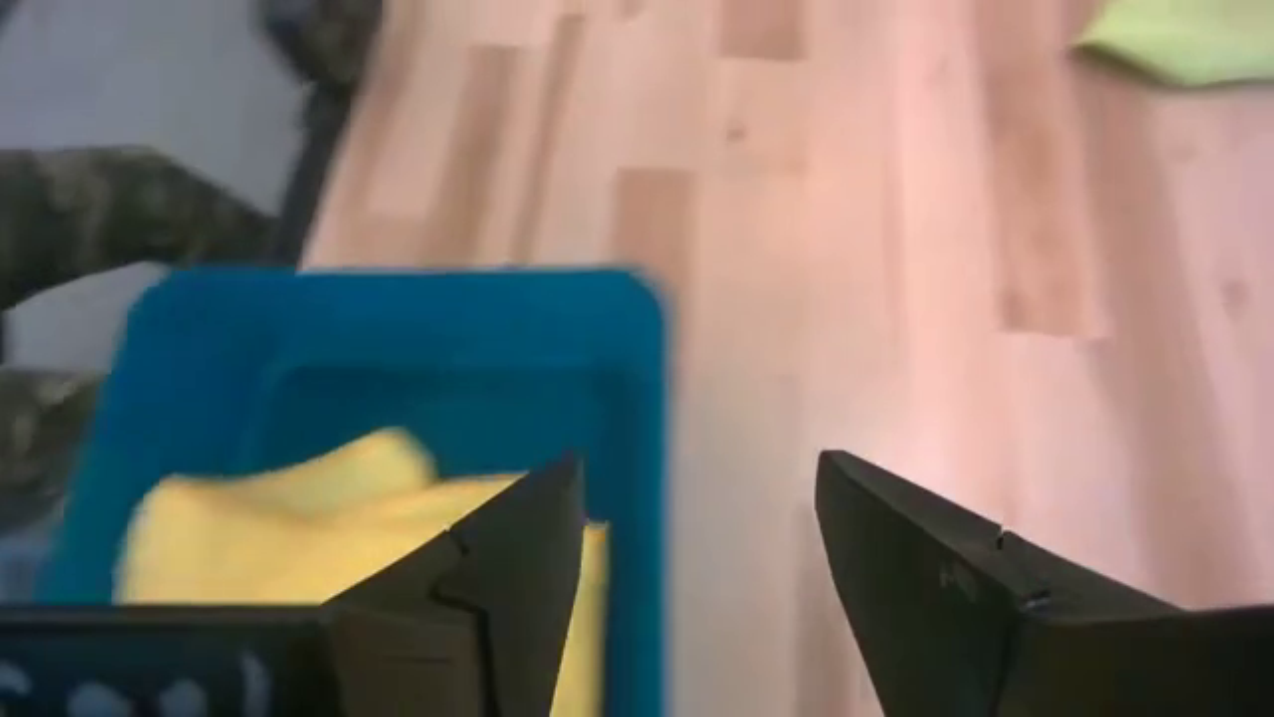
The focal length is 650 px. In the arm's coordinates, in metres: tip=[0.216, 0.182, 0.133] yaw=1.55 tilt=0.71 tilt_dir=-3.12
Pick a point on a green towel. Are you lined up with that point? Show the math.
Green towel: at (1197, 40)
Spot straight below the gripper: (678, 545)
Offset right in the picture ≈ 0.271 m
Offset up in the picture ≈ 0.253 m
Picture right, in the arm's axes = (cos(yaw), sin(yaw)) = (cos(1.55), sin(1.55)) = (0.021, 1.000)
Picture up, in the arm's axes = (-sin(yaw), cos(yaw)) = (-1.000, 0.021)
Move = offset right × picture right + offset up × picture up = 0.271 × (0.021, 1.000) + 0.253 × (-1.000, 0.021) = (-0.247, 0.276) m
New position = tip + move = (0.216, 0.182) + (-0.247, 0.276) = (-0.031, 0.458) m
Distance to move = √((-0.247)² + 0.276²) = 0.370 m
Lined up (within 0.02 m)? 0.370 ≥ 0.02, so no
